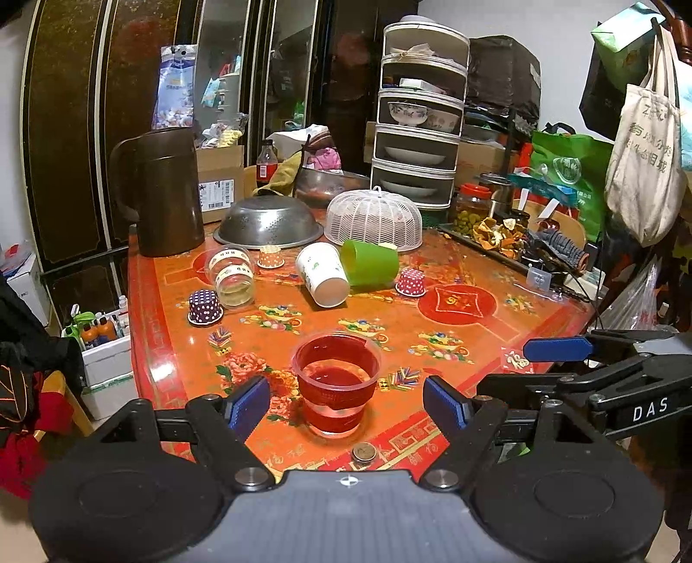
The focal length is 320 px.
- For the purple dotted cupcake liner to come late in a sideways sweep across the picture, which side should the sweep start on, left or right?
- right
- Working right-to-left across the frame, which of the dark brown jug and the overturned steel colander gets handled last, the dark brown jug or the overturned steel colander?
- the dark brown jug
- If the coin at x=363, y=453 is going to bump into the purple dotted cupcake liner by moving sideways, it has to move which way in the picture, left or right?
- left
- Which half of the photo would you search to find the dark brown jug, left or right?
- left
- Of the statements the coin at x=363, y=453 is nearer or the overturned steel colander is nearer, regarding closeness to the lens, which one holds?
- the coin is nearer
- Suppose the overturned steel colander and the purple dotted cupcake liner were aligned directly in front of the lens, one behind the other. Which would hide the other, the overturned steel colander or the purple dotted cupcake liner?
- the purple dotted cupcake liner
